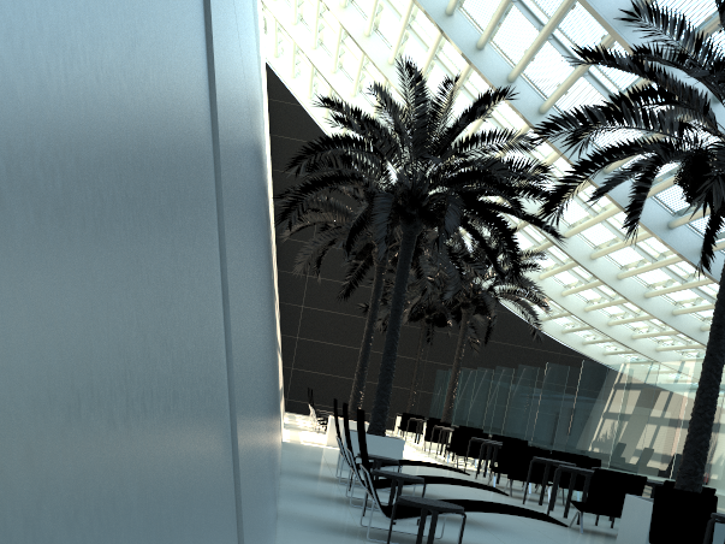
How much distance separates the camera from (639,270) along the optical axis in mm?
28704

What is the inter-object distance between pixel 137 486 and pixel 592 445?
19.8m

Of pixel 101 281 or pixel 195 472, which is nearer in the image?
pixel 101 281

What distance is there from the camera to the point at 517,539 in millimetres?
11356

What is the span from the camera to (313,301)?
42.6 m

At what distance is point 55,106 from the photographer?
1.00 m

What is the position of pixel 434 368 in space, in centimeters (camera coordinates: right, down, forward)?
(292, 384, 4267)

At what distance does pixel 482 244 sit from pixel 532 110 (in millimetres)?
6302

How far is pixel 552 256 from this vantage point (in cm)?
3370

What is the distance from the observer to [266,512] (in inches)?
247

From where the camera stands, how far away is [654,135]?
2124 centimetres

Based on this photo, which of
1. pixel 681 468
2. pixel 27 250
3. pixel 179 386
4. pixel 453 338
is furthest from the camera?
pixel 453 338

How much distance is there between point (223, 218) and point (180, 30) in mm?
1025

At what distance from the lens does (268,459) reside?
25.7 ft

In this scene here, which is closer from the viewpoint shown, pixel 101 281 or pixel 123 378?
pixel 101 281

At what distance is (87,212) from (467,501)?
9.33 metres

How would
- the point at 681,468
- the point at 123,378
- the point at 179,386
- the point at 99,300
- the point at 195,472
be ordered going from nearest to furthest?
the point at 99,300 < the point at 123,378 < the point at 179,386 < the point at 195,472 < the point at 681,468

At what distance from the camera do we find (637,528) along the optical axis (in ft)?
39.2

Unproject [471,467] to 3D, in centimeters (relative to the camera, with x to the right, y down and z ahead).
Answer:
(263, 457, 2477)

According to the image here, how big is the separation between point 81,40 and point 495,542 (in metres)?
10.2

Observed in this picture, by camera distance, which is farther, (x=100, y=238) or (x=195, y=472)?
(x=195, y=472)

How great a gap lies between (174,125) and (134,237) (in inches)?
30.8

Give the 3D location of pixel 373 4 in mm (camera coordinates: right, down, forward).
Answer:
(261, -6385, 28287)
